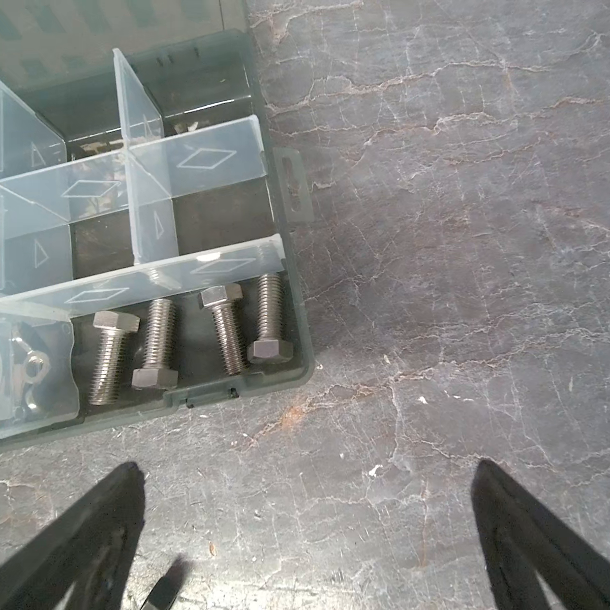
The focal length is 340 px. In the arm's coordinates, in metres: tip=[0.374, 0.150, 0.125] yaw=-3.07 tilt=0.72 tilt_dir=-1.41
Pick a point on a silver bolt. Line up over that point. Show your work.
Silver bolt: at (155, 375)
Going straight down, the gripper lands at: (319, 433)
Offset right in the picture ≈ -0.089 m
Offset up in the picture ≈ 0.031 m
Picture right, in the arm's axes = (cos(yaw), sin(yaw)) = (cos(-3.07), sin(-3.07)) = (-0.997, -0.072)
Picture up, in the arm's axes = (-sin(yaw), cos(yaw)) = (0.072, -0.997)
Move = offset right × picture right + offset up × picture up = -0.089 × (-0.997, -0.072) + 0.031 × (0.072, -0.997) = (0.091, -0.024) m
Target = tip + move = (0.374, 0.150) + (0.091, -0.024) = (0.465, 0.126) m
Length of the move = √(0.091² + (-0.024)²) = 0.094 m
Lined up before the move (within 0.02 m)? 0.094 ≥ 0.02, so no
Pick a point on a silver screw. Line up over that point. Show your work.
Silver screw: at (118, 325)
Going straight down, the gripper lands at: (319, 433)
Offset right in the picture ≈ -0.114 m
Offset up in the picture ≈ 0.058 m
Picture right, in the arm's axes = (cos(yaw), sin(yaw)) = (cos(-3.07), sin(-3.07)) = (-0.997, -0.072)
Picture up, in the arm's axes = (-sin(yaw), cos(yaw)) = (0.072, -0.997)
Move = offset right × picture right + offset up × picture up = -0.114 × (-0.997, -0.072) + 0.058 × (0.072, -0.997) = (0.118, -0.050) m
Target = tip + move = (0.374, 0.150) + (0.118, -0.050) = (0.492, 0.100) m
Length of the move = √(0.118² + (-0.050)²) = 0.128 m
Lined up before the move (within 0.02 m)? 0.128 ≥ 0.02, so no
